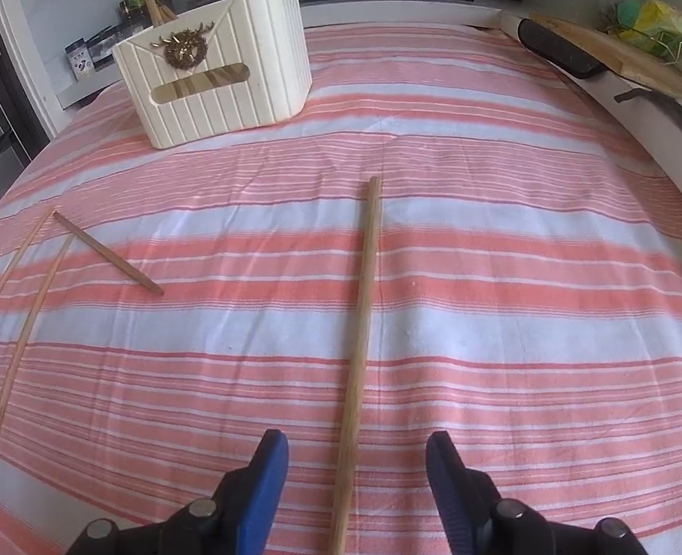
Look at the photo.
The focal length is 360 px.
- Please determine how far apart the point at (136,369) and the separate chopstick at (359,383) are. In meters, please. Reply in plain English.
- It comes to 0.116m.
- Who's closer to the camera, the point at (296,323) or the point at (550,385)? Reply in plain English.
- The point at (550,385), it seems.
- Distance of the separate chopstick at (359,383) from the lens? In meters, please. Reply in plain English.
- Its depth is about 0.147m.
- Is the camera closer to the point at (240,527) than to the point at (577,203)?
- yes
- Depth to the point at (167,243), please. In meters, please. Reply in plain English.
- The camera is 0.222m from the point at (167,243).
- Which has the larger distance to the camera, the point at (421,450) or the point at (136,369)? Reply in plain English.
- Looks like the point at (136,369).
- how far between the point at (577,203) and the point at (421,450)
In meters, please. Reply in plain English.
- ~0.197m
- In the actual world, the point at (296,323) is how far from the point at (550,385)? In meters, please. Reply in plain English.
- About 0.121m, straight-line.
